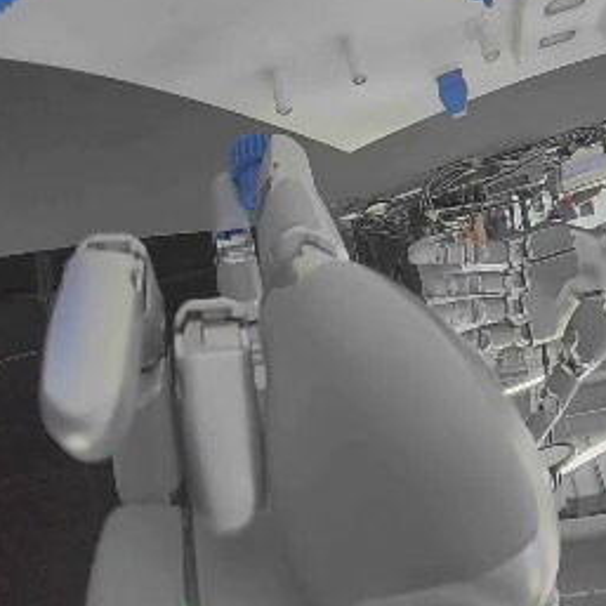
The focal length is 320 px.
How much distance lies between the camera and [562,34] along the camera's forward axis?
116mm

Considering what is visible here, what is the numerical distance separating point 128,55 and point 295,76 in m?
0.084

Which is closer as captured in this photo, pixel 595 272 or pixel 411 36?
pixel 411 36

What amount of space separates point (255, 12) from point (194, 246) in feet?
2.440

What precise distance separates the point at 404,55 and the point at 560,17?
0.091 meters

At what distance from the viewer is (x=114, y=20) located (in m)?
0.083

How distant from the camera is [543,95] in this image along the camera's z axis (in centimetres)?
23.5

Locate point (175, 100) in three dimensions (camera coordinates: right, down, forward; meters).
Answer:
(-0.068, -0.081, 0.145)

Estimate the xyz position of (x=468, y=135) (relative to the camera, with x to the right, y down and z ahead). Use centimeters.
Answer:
(20.3, -16.7, 33.6)

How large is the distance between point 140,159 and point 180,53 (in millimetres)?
103

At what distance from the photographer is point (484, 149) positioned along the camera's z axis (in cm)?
42.6

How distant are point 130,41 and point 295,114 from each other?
0.115m

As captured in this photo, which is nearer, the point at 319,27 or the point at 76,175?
the point at 319,27

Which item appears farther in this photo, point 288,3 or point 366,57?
point 366,57

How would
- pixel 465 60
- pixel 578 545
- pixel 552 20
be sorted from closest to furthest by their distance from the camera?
pixel 552 20
pixel 465 60
pixel 578 545

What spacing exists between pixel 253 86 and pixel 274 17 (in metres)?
0.046

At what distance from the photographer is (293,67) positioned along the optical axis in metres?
0.142

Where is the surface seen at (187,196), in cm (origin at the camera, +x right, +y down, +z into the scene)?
(-11.7, -8.2, 30.3)

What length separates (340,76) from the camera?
15.9cm

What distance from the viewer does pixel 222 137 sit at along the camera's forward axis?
0.670 ft

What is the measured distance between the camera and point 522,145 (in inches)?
17.18

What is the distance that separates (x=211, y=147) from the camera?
212mm

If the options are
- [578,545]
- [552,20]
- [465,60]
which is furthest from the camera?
[578,545]
